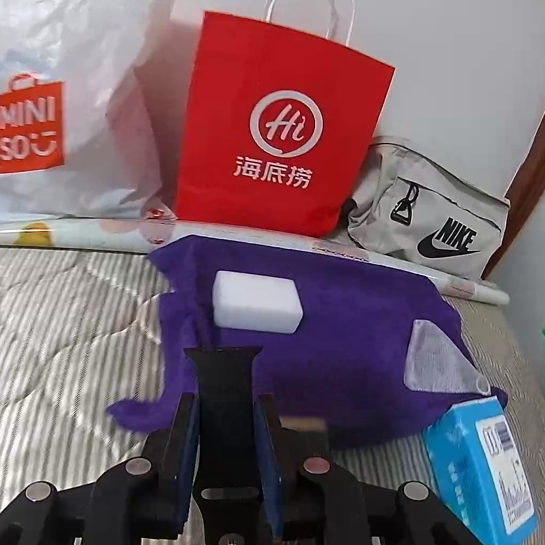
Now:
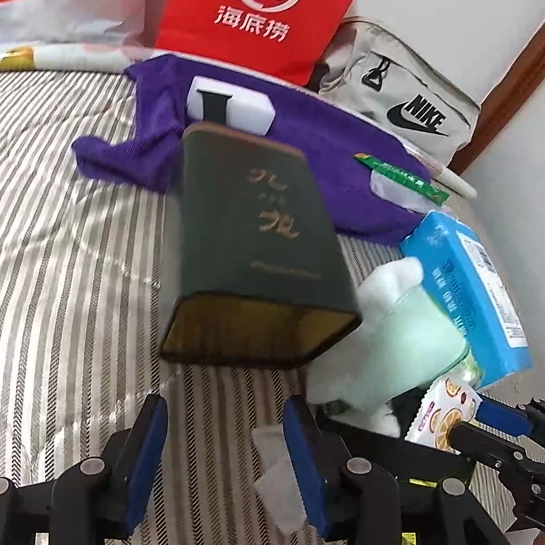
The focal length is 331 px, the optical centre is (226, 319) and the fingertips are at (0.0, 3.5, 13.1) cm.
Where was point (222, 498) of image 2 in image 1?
out of view
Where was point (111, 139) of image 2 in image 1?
[142, 367]
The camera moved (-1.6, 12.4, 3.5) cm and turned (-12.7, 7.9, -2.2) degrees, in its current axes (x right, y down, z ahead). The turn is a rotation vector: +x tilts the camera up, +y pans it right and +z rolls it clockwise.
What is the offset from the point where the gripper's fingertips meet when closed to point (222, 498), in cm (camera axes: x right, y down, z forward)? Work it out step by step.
In image 1: out of view, so can't triangulate
Estimated depth ≈ 13.5 cm
Right of the camera ≈ -0.2 cm
Down from the camera ≈ 8.1 cm
From the fingertips = (right, down, depth) − fingertips = (-0.2, 8.1, 13.5) − (0.0, 3.5, 13.1) = (-0.2, 4.6, 0.4) cm
Would the fingertips close on that exact spot? no
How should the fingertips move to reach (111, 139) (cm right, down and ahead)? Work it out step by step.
In image 1: (142, 367)
Lens distortion: too large to triangulate
Estimated depth ≈ 22.7 cm
Right of the camera ≈ -9.3 cm
Down from the camera ≈ -14.6 cm
From the fingertips = (right, down, depth) − fingertips = (-9.3, -14.6, 22.7) − (0.0, 3.5, 13.1) = (-9.3, -18.1, 9.6) cm
Would the fingertips close on that exact spot? no
